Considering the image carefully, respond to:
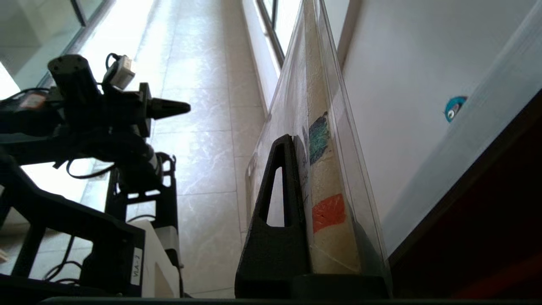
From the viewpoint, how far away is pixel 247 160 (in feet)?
6.502

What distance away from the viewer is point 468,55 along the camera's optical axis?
1.445 ft

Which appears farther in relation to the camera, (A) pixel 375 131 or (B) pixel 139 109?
(A) pixel 375 131

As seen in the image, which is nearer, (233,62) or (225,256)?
(225,256)

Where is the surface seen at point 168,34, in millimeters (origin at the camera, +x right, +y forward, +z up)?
(-1259, 3283, 1436)

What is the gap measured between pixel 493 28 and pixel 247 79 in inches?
97.53

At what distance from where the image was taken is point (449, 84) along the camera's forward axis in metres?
0.482

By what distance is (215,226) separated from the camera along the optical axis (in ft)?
5.271

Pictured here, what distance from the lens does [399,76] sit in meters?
0.614

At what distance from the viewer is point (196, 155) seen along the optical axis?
78.27 inches

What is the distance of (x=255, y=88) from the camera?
104.35 inches

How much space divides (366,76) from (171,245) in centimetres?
64.7

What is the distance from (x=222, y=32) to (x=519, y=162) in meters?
3.688

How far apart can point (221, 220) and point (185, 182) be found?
0.386m

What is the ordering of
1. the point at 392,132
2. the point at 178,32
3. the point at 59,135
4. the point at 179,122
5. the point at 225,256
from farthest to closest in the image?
the point at 178,32 > the point at 179,122 > the point at 225,256 > the point at 392,132 > the point at 59,135

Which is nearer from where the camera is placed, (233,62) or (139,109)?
(139,109)

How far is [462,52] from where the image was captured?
453 mm

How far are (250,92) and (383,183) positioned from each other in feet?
6.776

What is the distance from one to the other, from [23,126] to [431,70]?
74.6 centimetres

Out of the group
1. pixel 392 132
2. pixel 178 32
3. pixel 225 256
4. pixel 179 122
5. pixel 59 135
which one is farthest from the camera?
pixel 178 32

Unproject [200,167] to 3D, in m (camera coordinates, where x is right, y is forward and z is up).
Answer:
(-0.508, 1.913, -0.099)

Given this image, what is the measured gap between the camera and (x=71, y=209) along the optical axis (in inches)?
10.70

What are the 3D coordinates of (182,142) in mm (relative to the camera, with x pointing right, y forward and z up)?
(-685, 2074, 85)
